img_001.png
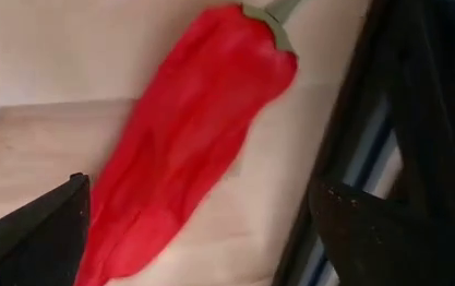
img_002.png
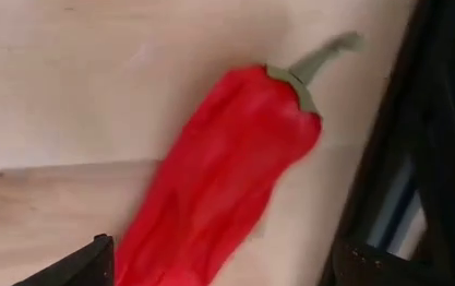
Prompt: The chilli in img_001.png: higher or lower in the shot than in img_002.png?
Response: Higher

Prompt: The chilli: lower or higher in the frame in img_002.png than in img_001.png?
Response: Lower

